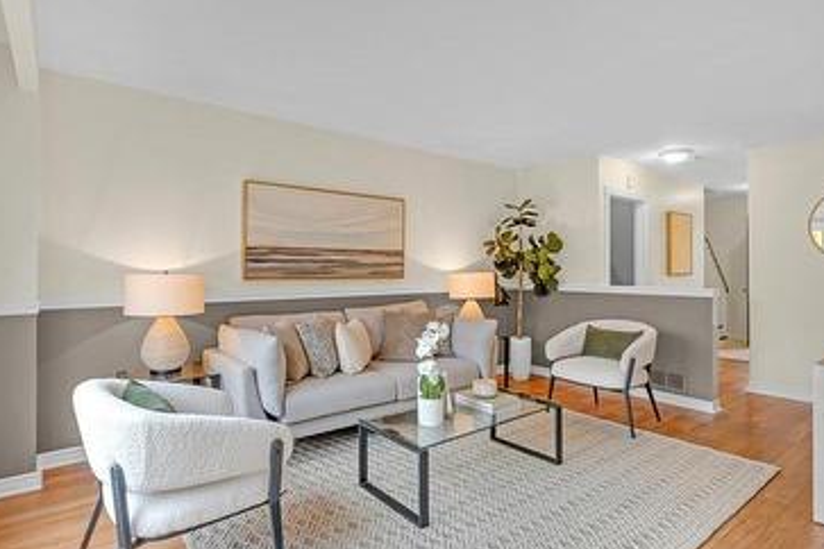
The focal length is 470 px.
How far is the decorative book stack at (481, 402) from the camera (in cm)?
283.8
